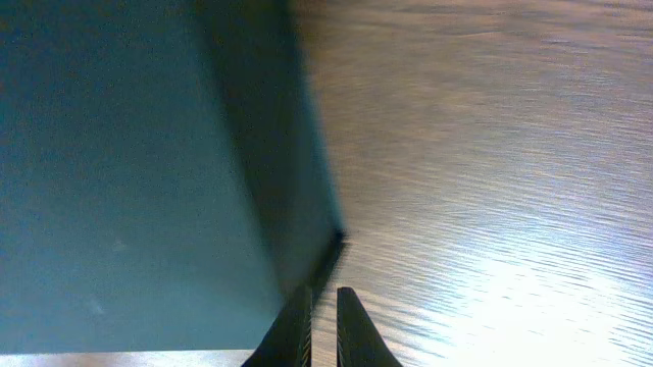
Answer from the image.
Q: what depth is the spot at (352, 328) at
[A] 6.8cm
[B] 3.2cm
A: A
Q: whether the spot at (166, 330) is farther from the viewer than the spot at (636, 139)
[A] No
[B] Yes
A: A
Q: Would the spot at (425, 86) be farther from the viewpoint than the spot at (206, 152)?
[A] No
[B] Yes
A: B
